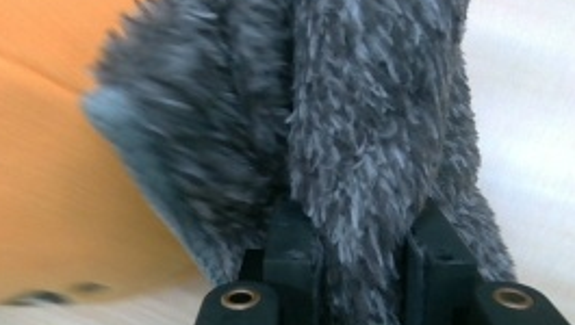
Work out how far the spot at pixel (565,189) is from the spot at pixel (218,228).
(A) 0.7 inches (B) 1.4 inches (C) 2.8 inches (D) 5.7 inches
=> (D) 5.7 inches
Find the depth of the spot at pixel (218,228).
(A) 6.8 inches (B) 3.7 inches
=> (B) 3.7 inches
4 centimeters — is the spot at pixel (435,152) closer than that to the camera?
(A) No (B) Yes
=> (A) No
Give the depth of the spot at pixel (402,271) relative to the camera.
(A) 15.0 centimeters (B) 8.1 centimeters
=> (B) 8.1 centimeters
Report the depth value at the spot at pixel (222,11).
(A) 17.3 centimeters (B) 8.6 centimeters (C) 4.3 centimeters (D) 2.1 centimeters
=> (B) 8.6 centimeters
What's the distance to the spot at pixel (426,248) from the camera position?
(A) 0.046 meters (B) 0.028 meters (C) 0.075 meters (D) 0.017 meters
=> (C) 0.075 meters
